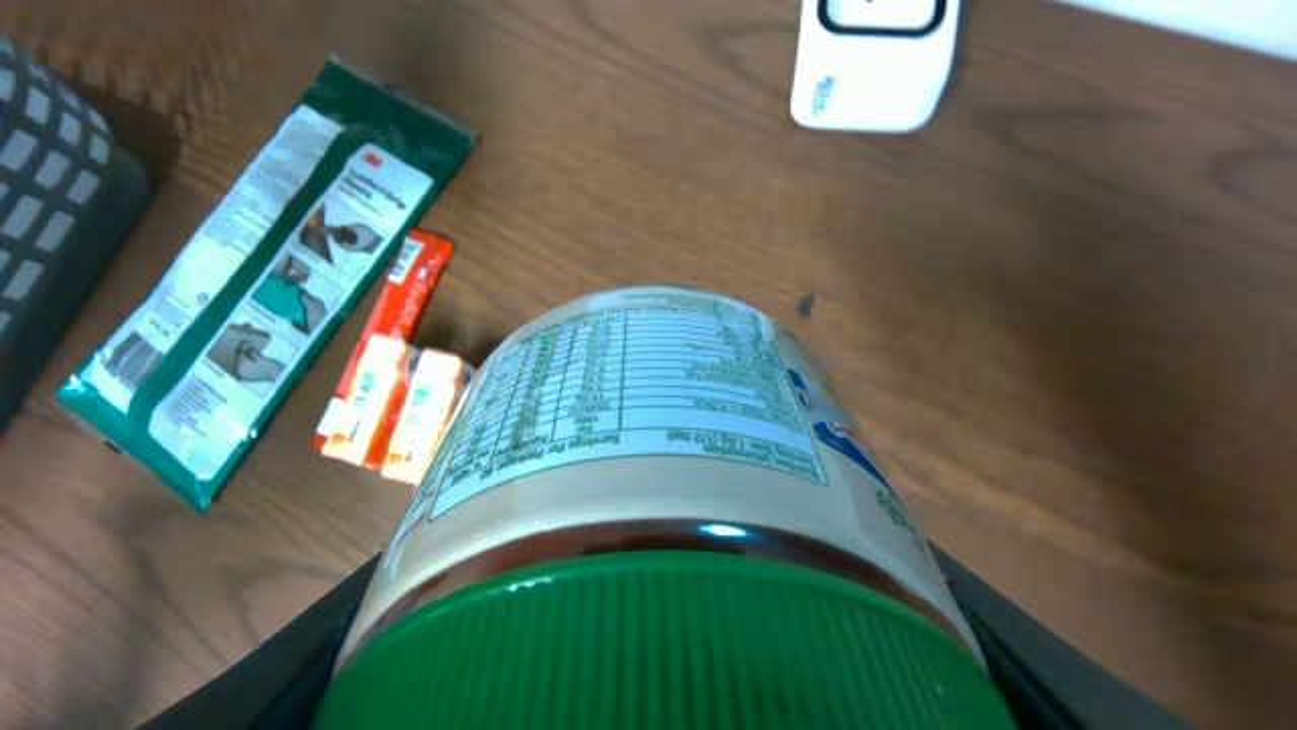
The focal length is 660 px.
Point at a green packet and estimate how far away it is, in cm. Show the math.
Position in the image: (183, 386)
Edge pixels: (131, 452), (395, 93)
Apparent size = sqrt((395 - 131)^2 + (452 - 93)^2) = 446 px
True size ≈ 30.0 cm
Depth = focal length * true size / apparent size = 660 * 30.0 / 446 = 44.4 cm
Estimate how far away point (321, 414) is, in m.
0.427
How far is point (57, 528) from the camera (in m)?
0.428
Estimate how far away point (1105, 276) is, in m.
0.394
